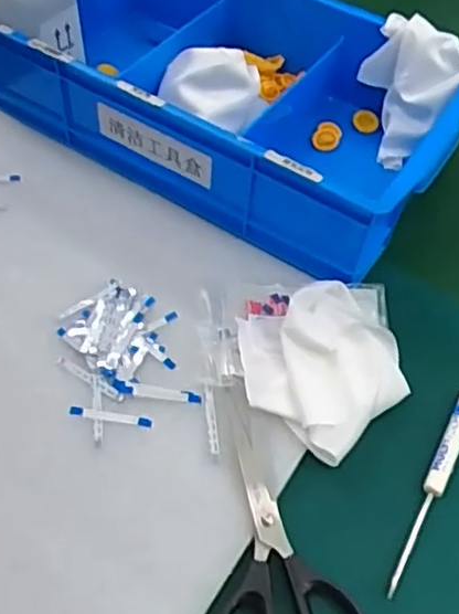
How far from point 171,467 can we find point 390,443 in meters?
0.129

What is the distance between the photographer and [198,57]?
0.548m

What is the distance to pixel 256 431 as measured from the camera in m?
0.408

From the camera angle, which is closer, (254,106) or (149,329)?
(149,329)

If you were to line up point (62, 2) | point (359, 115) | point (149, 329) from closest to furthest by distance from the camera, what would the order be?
1. point (149, 329)
2. point (62, 2)
3. point (359, 115)

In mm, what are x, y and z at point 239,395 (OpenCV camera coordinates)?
(6, 54, 417)

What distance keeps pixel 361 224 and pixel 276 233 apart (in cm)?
7.8

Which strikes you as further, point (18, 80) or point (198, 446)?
point (18, 80)

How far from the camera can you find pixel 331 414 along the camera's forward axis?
1.312ft

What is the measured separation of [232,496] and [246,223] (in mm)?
192

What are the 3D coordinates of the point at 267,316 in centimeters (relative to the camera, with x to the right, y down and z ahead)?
(2.5, 0.6, 45.1)

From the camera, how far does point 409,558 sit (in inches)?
14.93

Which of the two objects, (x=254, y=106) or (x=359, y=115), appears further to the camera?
(x=359, y=115)

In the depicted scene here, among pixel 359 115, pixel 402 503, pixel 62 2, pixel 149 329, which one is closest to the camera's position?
pixel 402 503

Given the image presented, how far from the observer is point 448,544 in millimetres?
382

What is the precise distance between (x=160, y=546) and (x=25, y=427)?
111mm

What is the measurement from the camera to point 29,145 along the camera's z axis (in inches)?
21.89

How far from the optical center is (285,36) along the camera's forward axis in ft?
1.920

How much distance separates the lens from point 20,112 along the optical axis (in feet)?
1.890

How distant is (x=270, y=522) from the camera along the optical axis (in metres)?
0.380

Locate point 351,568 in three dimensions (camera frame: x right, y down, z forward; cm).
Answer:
(6.6, 14.1, 37.9)

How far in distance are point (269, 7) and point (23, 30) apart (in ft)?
0.711

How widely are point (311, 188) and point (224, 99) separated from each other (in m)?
0.136
